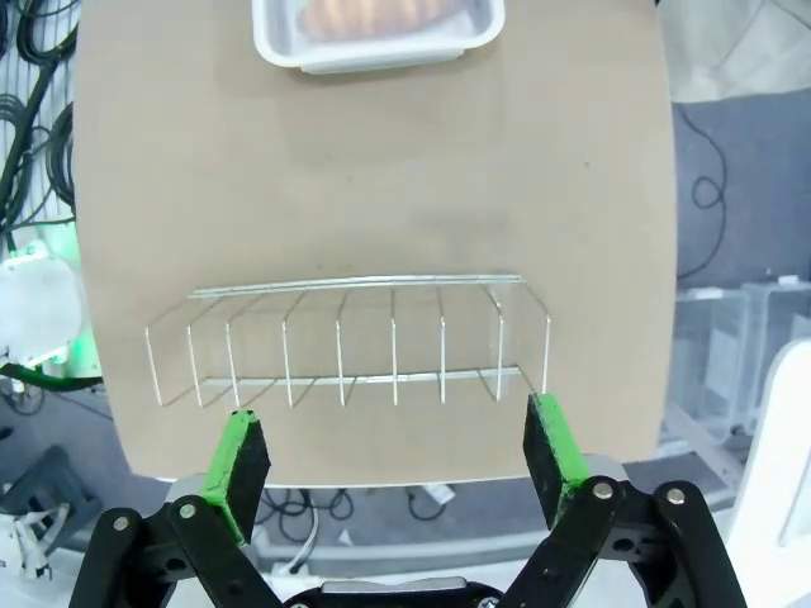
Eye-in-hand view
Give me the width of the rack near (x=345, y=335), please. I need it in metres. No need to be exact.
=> It's about 0.11 m across.
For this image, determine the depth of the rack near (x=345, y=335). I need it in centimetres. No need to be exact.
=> That's 41 cm.
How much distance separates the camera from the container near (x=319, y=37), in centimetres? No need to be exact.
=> Somewhere near 34 cm.
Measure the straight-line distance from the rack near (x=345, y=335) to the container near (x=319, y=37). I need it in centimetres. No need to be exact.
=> That's roughly 26 cm.
